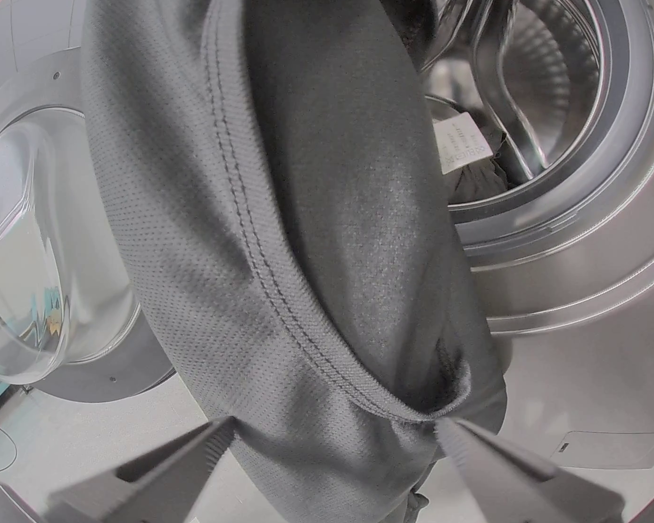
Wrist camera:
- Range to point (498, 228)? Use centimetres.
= 14.4
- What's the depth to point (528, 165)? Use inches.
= 12.1
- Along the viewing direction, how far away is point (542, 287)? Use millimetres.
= 135
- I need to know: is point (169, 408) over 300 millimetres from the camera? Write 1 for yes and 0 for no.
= 1
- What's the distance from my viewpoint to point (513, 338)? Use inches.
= 6.2
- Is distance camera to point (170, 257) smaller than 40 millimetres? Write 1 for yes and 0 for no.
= 0
